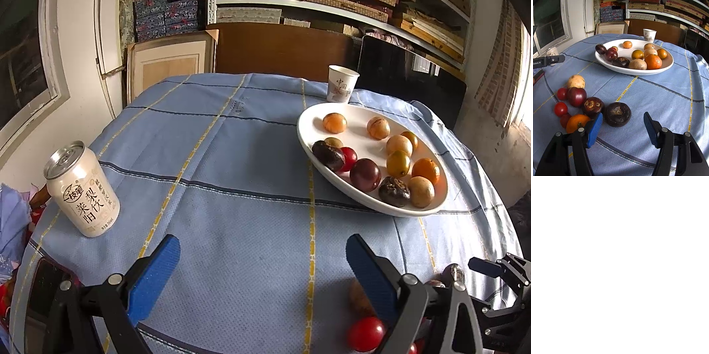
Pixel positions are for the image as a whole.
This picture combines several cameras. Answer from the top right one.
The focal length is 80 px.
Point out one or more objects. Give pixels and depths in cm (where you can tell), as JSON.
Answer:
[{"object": "dark water chestnut", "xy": [617, 114]}, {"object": "pale round fruit", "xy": [576, 82], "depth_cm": 15.7}, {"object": "dark red plum", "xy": [577, 96], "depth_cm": 13.3}, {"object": "plate", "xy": [609, 66], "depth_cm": 18.5}, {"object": "orange", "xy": [577, 122], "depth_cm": 9.4}]

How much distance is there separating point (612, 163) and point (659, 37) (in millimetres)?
1325

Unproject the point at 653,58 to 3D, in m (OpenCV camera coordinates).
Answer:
(0.079, -0.073, 0.185)

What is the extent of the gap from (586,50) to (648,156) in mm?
454

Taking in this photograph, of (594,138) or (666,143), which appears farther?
(594,138)

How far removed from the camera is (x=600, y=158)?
88 mm

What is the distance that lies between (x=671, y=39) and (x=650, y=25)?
357 mm

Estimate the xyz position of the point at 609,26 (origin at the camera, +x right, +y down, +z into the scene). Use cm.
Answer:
(-20.9, -106.0, 114.0)

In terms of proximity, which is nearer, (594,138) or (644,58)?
(594,138)

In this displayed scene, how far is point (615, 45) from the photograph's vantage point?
0.319m

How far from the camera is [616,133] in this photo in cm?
11.9

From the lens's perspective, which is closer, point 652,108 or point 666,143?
point 666,143

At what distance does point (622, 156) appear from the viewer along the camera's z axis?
3.64 inches

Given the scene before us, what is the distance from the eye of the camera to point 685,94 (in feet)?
0.541

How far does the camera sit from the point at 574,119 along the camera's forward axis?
98 mm

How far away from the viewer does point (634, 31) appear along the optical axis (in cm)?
106.4

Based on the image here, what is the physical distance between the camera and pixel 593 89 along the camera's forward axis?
0.598 ft

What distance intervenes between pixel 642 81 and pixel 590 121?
148mm
